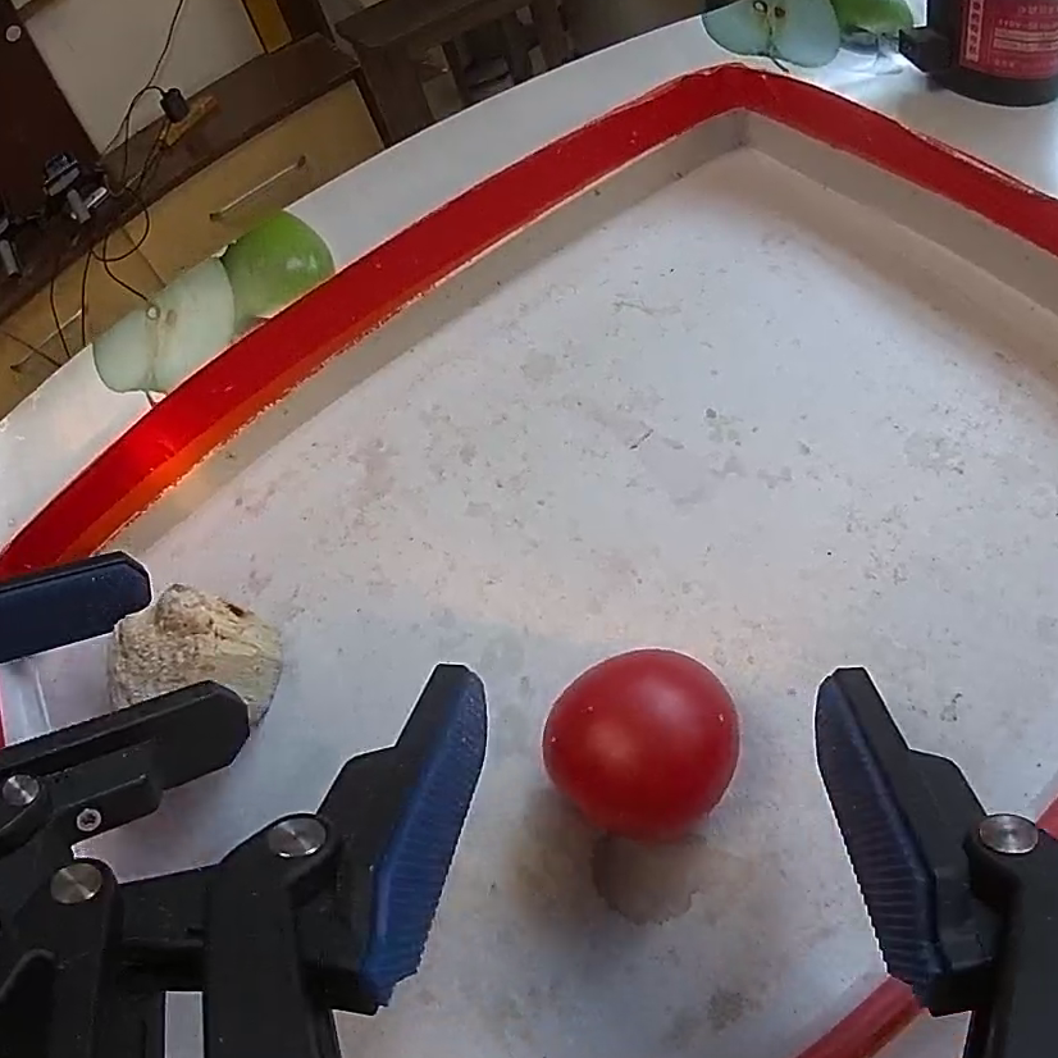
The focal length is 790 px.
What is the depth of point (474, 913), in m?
0.130
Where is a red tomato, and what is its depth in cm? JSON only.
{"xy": [642, 740], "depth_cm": 11.9}
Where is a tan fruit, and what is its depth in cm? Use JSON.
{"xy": [197, 644], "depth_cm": 14.1}
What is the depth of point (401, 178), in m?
0.245
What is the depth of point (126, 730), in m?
0.109
